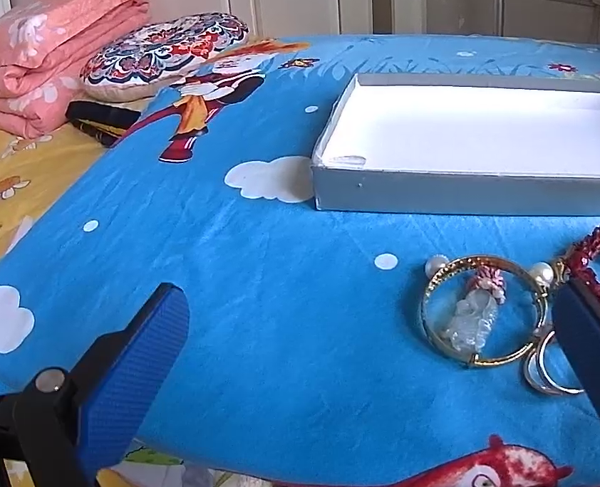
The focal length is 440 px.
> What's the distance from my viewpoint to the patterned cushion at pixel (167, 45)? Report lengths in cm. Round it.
73 cm
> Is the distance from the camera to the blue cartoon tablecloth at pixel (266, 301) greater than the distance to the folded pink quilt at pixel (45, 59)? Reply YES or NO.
NO
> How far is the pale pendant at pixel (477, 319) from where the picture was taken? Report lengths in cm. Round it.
19 cm
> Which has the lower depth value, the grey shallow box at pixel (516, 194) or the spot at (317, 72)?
the grey shallow box at pixel (516, 194)
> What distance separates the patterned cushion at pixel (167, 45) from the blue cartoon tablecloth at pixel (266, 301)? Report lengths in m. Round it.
0.68 m
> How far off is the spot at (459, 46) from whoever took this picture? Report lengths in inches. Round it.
20 in
